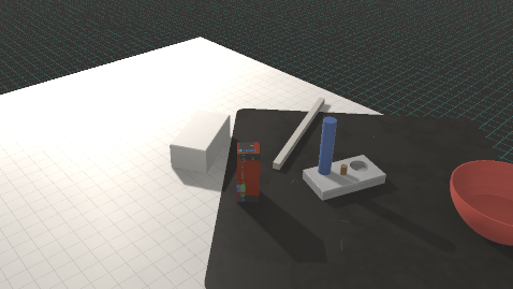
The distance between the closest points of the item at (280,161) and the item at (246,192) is 47 mm.
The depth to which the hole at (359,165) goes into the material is 7 mm.
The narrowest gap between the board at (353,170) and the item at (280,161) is 31 mm.
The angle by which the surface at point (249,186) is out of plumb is 0°.
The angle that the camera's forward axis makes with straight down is 57°.
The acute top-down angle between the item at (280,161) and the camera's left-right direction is 67°.
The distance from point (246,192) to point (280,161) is 80 mm.
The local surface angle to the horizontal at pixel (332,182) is 0°.
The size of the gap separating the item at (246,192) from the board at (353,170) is 58 mm.
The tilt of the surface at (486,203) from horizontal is 0°.
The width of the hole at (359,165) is 22 mm.
